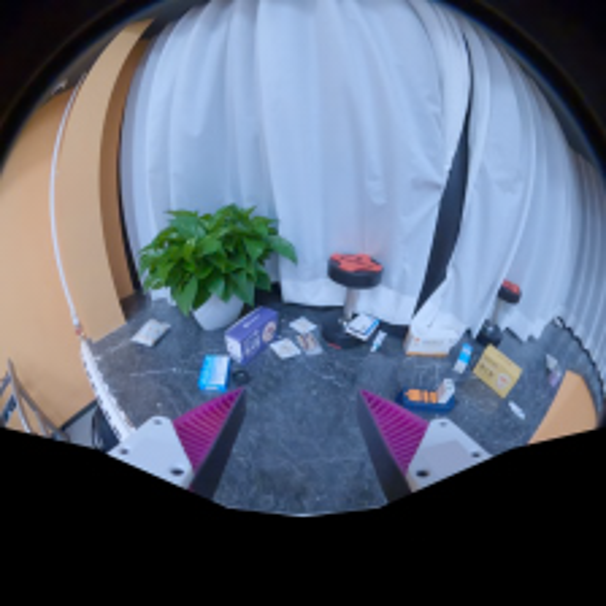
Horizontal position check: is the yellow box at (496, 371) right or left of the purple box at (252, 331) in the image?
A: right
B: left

A

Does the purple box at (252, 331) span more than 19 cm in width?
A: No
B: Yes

A

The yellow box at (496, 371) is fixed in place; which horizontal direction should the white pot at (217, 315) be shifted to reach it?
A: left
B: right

B

